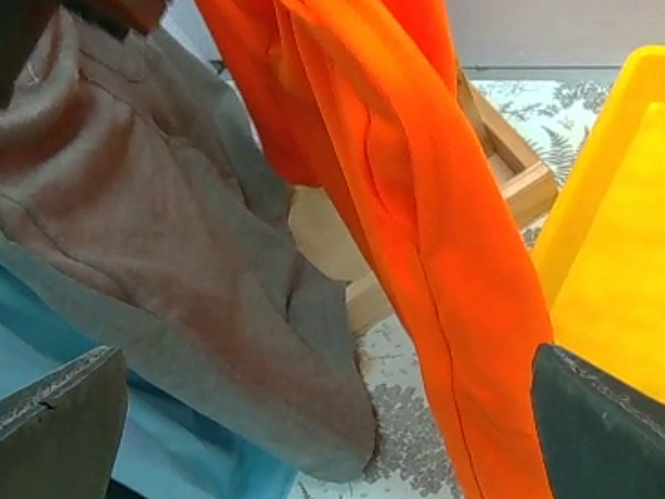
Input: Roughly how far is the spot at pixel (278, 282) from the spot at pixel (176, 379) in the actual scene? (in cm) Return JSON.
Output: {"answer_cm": 21.2}
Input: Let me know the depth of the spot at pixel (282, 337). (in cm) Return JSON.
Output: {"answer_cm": 60.4}
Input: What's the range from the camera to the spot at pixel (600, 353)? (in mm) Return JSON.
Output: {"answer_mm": 576}
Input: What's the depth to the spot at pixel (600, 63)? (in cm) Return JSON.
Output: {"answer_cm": 75.7}
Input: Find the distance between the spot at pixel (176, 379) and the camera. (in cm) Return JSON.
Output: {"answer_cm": 47.3}
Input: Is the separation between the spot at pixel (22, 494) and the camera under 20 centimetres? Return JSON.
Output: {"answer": true}
